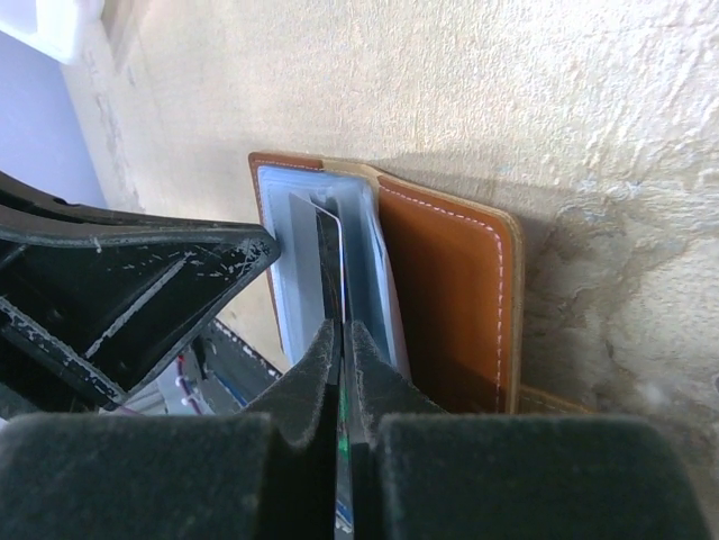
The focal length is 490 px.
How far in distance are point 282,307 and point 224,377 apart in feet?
0.720

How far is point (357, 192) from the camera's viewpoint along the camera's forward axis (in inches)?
5.83

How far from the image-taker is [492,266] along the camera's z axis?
114 millimetres

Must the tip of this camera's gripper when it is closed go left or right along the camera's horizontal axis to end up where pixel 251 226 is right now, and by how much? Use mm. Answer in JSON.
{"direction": "left", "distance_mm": 38}

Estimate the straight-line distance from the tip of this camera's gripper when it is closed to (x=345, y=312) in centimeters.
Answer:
0.9

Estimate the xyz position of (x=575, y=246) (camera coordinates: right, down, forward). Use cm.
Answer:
(4.7, -0.5, 10.6)

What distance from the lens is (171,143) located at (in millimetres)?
320

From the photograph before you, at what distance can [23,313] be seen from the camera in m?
0.150

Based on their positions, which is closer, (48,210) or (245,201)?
(48,210)

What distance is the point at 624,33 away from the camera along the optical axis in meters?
0.085

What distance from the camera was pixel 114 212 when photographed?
0.613 ft

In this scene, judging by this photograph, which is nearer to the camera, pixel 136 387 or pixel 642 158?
pixel 642 158

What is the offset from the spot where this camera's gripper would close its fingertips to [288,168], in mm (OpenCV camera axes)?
(-22, -56, 34)

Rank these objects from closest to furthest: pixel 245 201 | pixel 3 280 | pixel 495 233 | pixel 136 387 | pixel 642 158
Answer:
pixel 642 158
pixel 495 233
pixel 3 280
pixel 136 387
pixel 245 201

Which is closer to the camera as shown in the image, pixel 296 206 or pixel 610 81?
pixel 610 81

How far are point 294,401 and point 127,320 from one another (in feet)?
0.381

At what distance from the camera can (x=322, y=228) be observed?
16.6cm

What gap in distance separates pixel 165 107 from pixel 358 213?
0.214m

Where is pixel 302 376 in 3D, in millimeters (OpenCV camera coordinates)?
(-11, 21, 97)

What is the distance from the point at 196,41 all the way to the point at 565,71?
0.637ft

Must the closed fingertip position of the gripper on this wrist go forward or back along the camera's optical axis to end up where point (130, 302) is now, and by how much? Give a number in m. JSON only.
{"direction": "forward", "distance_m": 0.024}

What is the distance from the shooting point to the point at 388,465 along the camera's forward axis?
0.032 meters

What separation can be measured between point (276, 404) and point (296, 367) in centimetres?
2.0

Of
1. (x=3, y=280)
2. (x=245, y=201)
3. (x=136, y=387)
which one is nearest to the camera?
(x=3, y=280)

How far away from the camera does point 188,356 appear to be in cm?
46.1

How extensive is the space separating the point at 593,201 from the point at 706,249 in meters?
0.022

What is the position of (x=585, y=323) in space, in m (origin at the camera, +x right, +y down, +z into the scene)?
(0.051, 0.012, 0.110)
